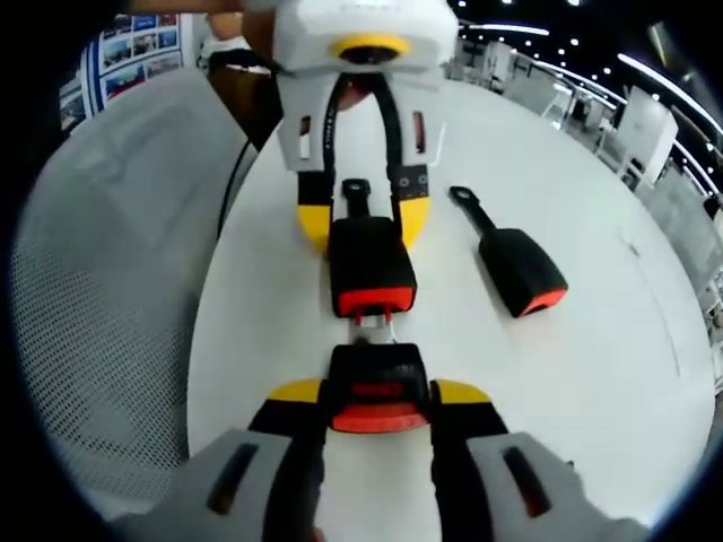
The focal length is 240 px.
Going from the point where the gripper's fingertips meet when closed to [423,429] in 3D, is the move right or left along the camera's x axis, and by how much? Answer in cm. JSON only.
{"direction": "right", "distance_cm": 2.6}

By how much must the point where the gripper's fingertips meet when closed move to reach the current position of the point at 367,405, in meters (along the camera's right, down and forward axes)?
(-0.005, -0.003, -0.028)

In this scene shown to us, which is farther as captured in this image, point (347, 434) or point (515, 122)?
point (515, 122)

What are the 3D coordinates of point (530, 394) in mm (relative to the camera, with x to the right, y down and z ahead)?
(107, 78, 118)

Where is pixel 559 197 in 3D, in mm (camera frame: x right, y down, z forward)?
(300, -125, 271)

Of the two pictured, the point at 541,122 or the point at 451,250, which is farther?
the point at 541,122

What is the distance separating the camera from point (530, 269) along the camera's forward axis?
14.2 centimetres

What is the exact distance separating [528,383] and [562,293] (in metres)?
0.070

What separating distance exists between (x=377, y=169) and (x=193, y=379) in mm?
271

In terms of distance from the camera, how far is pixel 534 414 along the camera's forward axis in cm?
10.9

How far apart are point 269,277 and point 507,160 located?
39.4cm

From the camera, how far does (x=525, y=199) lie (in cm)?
25.0

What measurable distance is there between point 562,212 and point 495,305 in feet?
0.737

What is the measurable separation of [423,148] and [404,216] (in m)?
0.047

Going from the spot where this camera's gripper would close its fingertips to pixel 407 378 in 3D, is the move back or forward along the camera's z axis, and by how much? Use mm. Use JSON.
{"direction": "back", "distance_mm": 21}

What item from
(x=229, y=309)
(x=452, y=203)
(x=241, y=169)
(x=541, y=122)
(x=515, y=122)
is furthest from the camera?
(x=541, y=122)

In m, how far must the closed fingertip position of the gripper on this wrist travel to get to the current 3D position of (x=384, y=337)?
0.031

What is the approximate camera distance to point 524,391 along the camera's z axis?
0.392ft

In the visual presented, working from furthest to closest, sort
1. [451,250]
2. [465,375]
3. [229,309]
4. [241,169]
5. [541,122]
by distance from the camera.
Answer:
[541,122], [241,169], [451,250], [229,309], [465,375]

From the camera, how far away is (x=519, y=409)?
113 mm

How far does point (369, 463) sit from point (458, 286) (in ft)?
0.434

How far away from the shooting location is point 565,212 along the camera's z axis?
0.246 metres

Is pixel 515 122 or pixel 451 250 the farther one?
pixel 515 122

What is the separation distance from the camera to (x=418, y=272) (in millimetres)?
173

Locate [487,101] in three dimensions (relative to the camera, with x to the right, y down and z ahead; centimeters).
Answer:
(50.8, -75.5, 72.4)

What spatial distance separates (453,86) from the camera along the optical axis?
88.6cm

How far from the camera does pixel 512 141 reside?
0.395 meters
